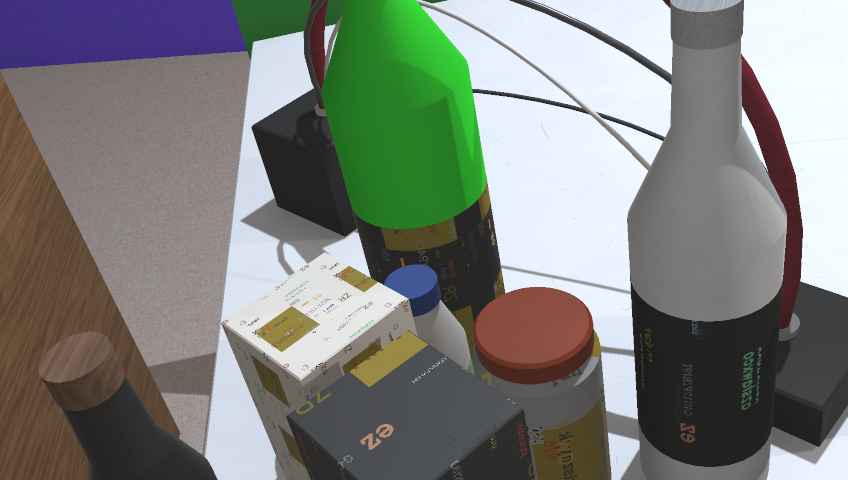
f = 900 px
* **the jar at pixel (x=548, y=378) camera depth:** 18 in
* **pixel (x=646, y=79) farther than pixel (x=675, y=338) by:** 20 in
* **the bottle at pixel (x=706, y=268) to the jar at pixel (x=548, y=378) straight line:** 4 in
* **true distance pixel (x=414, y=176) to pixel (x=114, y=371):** 8 in
